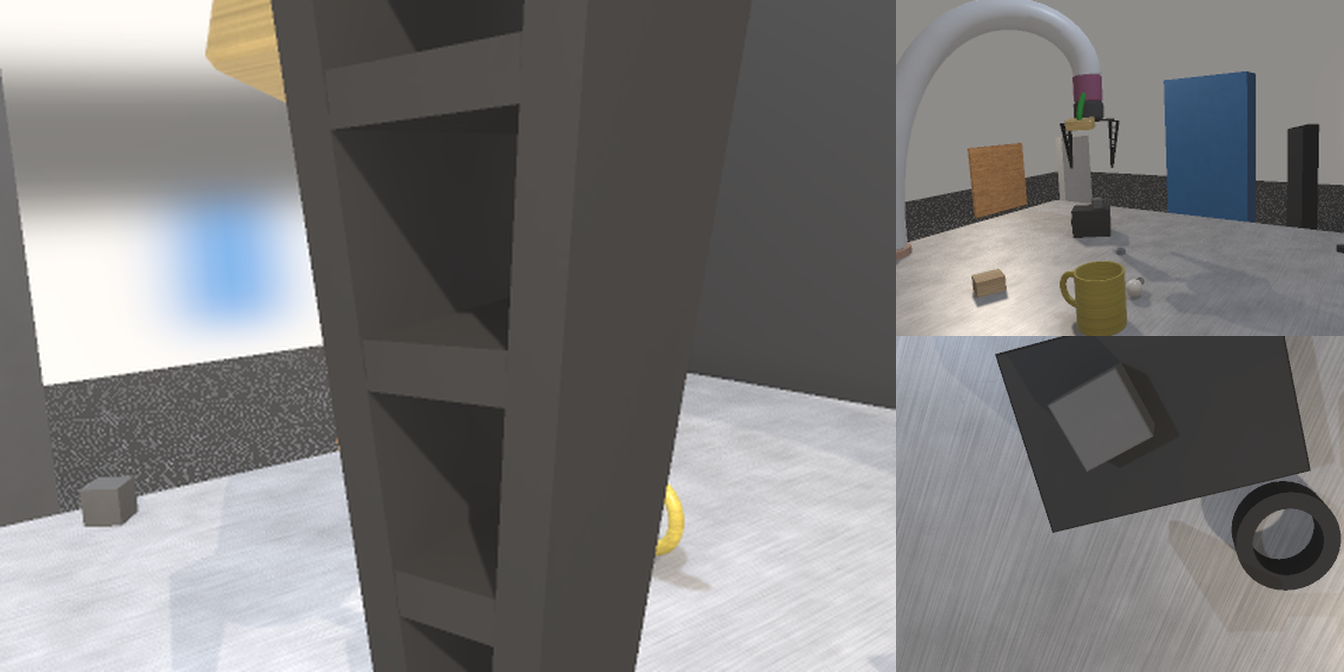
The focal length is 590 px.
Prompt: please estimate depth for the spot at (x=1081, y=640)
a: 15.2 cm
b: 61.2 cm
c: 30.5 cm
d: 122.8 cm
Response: c

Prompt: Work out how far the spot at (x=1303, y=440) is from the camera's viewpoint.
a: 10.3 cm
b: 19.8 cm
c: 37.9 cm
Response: b

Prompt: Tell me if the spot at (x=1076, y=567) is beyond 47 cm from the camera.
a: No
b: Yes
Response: a

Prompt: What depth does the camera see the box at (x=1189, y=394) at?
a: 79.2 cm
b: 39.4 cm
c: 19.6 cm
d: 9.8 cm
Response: c

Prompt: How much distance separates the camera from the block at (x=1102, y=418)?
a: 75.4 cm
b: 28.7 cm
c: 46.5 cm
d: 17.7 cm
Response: d

